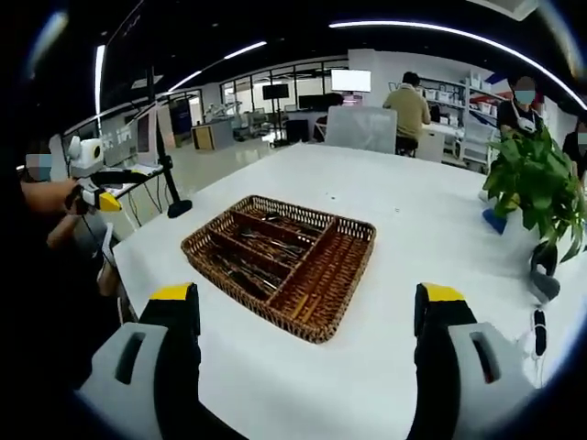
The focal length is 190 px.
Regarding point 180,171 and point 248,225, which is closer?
point 248,225

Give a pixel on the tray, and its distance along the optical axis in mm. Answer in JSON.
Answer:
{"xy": [315, 331], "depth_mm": 209}

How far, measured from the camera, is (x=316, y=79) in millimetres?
5028

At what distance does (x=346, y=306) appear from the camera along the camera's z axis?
0.860 ft

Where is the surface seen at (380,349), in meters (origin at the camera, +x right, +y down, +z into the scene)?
(0.110, 0.211, 0.204)

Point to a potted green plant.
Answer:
(536, 193)

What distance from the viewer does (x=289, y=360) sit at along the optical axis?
20.5 centimetres

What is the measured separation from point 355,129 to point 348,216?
786 millimetres

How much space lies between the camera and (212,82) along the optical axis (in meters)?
5.44

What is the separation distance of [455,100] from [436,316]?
17.858ft

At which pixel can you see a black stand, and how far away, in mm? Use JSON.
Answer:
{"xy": [174, 207], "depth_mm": 560}

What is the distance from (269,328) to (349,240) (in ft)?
0.82

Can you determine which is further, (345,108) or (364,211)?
(345,108)

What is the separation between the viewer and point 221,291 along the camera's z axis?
316mm

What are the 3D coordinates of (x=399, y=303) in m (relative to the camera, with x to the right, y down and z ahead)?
(0.162, 0.169, 0.267)

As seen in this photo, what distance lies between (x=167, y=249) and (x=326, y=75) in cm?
613.6

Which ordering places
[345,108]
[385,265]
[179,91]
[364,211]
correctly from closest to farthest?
[385,265], [364,211], [345,108], [179,91]

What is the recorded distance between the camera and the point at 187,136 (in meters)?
5.36

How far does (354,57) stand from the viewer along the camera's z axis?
418.7 centimetres

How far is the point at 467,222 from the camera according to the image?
421 millimetres
